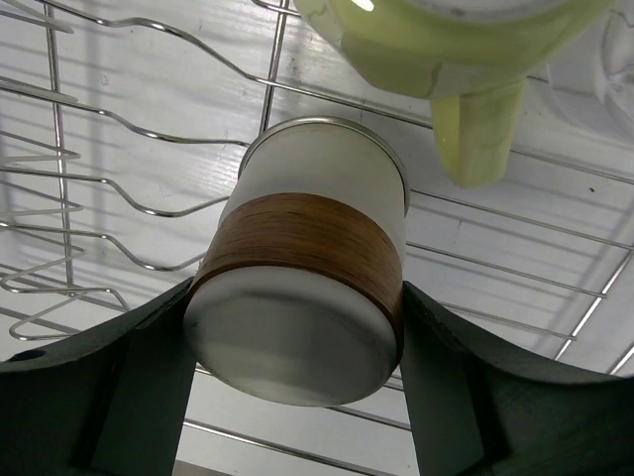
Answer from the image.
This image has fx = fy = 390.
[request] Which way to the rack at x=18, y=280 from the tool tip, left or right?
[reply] left
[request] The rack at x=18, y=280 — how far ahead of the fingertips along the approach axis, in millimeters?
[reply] about 75 millimeters
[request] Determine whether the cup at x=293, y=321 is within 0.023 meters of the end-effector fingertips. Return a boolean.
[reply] false
